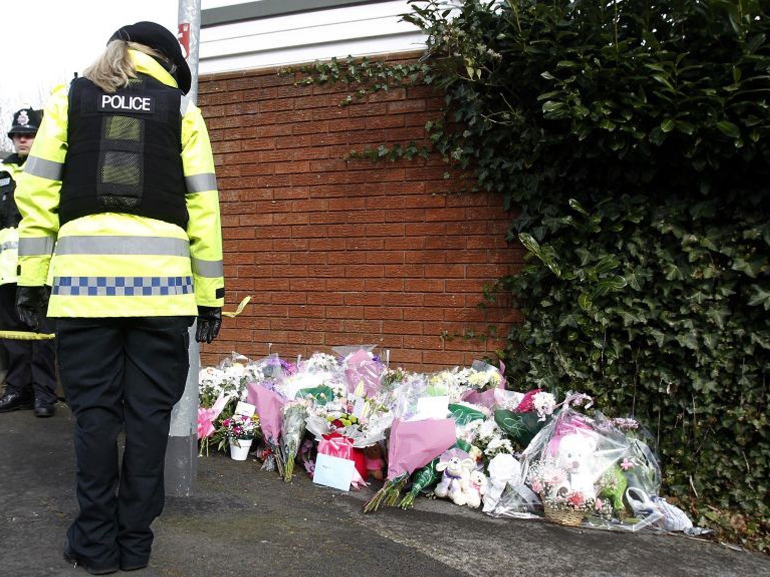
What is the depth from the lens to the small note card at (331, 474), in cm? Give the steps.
Edges: (314, 469), (353, 476)
Actual size parallel to the image plane ~ 21.7 cm
Size in pixels = sqrt((353 - 314)**2 + (476 - 469)**2) = 40 px
Focal length ~ 740 px
Depth = focal length * actual size / size in pixels = 740 * 21.7 / 40 = 401.4 cm
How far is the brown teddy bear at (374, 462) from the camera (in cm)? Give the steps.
Edges: (373, 444), (377, 481)
Actual size parallel to the image plane ~ 20.6 cm
Size in pixels = sqrt((377 - 373)**2 + (481 - 444)**2) = 37 px
Depth = focal length * actual size / size in pixels = 740 * 20.6 / 37 = 412.0 cm
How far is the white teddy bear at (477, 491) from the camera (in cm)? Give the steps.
Edges: (480, 469), (475, 508)
Actual size parallel to the image plane ~ 20.6 cm
Size in pixels = sqrt((480 - 475)**2 + (508 - 469)**2) = 39 px
Depth = focal length * actual size / size in pixels = 740 * 20.6 / 39 = 390.9 cm
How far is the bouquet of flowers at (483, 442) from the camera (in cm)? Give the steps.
Edges: (459, 427), (516, 451)
Actual size parallel to the image plane ~ 34.3 cm
Size in pixels = sqrt((516 - 459)**2 + (451 - 427)**2) = 62 px
Depth = focal length * actual size / size in pixels = 740 * 34.3 / 62 = 409.4 cm
